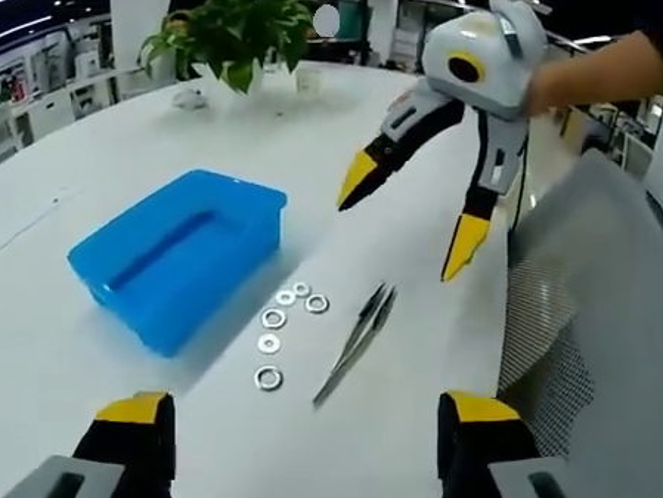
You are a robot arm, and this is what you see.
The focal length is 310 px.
### Okay, pixel 260,328 versus pixel 451,297: which one's closer to the camera?
pixel 260,328

### Okay, pixel 279,472 versus pixel 127,89: which one's closer to the camera?
pixel 279,472

### Okay, pixel 321,489 versus pixel 310,70: which one's closer to the camera?
pixel 321,489

### What's the z-distance of pixel 563,348 from the camera? Use cm. Leave out the unit.
21.2

### Give an estimate of the distance between pixel 260,328 and pixel 563,348. Use cm. Leave out the unit.
26.4

